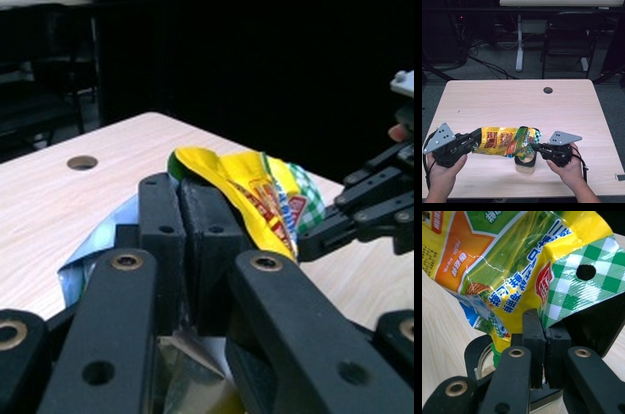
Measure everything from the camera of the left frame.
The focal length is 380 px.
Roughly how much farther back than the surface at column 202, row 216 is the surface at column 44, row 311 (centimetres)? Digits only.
25.3
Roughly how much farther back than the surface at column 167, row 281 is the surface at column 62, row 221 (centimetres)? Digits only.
37.5
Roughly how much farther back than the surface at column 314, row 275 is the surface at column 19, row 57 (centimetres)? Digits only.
64.3
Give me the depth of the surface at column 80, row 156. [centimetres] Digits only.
60.2
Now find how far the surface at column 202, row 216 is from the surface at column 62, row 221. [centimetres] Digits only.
41.1
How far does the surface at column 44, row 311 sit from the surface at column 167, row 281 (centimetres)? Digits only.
31.3
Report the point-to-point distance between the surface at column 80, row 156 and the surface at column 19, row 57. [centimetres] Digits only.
71.5
